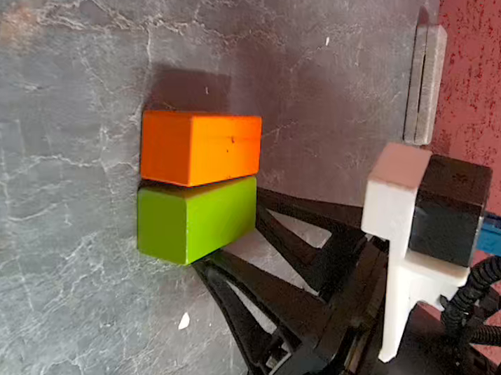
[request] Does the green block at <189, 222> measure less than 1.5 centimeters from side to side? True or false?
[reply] False.
